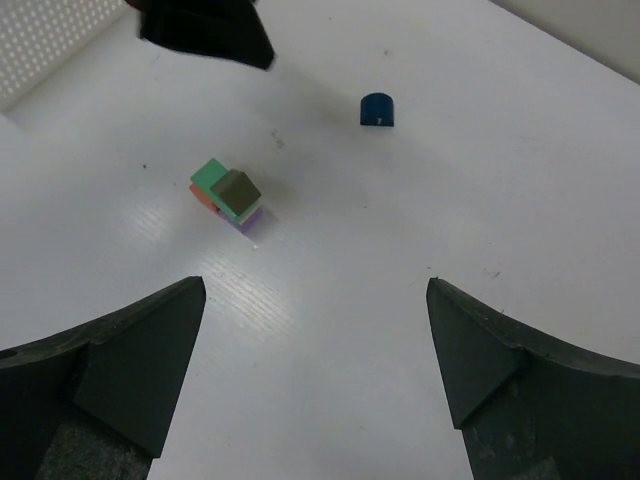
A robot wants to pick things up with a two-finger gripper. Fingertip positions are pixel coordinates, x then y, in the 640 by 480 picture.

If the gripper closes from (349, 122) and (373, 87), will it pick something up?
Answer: No

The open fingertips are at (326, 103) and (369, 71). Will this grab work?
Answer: No

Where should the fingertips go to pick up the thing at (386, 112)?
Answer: [[376, 137], [379, 88]]

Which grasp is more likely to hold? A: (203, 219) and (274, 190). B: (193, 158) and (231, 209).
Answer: A

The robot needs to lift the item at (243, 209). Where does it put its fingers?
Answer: [[206, 214], [245, 170]]

